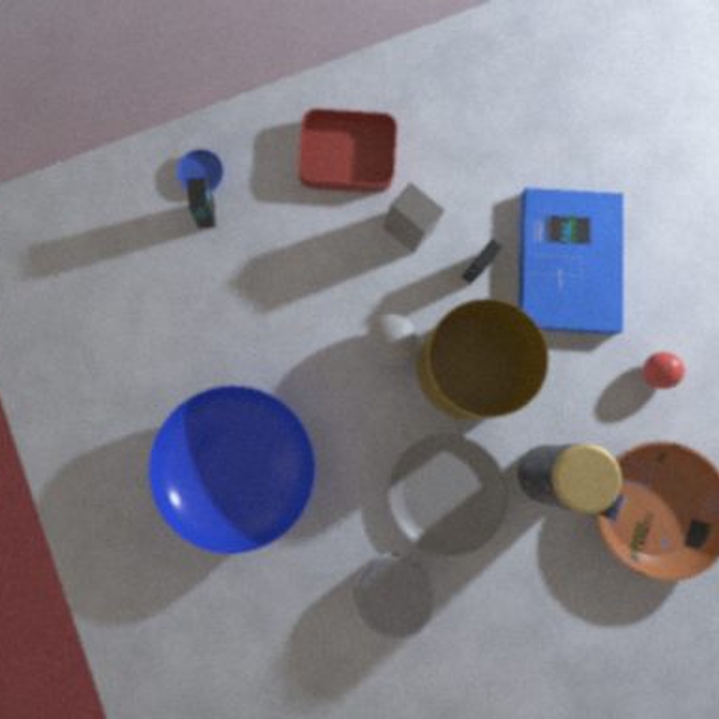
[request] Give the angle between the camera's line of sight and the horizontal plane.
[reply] 81°.
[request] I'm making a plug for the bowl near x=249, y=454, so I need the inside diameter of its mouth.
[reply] 175 millimeters.
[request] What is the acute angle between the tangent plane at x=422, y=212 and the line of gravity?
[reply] 89°.
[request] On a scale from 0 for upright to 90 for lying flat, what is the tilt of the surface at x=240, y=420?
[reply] 65°.
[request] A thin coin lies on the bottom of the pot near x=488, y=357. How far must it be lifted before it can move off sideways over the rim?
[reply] 87 millimeters.
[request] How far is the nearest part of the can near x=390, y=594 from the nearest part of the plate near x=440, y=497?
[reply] 14 millimeters.
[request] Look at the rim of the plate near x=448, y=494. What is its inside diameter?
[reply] 129 millimeters.
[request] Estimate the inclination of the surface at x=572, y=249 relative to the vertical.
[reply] 90°.
